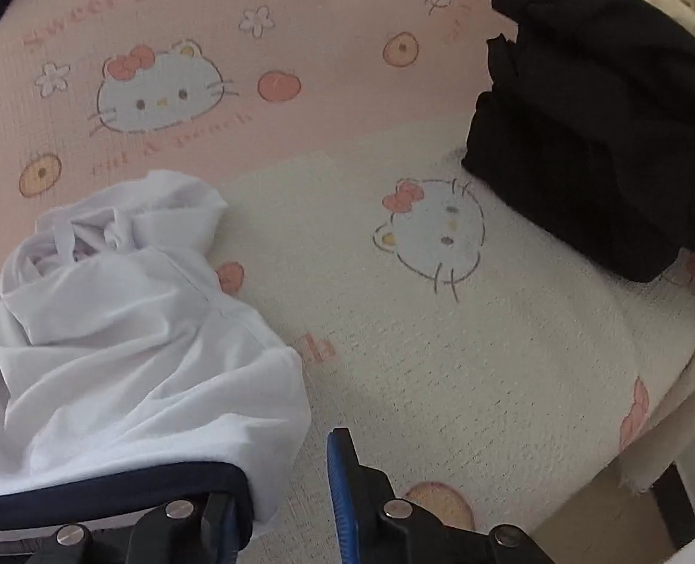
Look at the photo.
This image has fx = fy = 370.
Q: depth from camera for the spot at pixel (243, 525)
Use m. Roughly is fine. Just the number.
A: 0.08
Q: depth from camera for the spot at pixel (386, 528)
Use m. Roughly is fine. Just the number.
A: 0.07
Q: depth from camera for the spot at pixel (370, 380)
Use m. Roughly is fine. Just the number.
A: 0.21
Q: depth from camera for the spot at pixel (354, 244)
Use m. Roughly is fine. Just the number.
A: 0.28
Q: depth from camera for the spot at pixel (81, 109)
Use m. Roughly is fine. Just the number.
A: 0.36
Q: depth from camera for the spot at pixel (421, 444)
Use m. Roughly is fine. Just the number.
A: 0.18
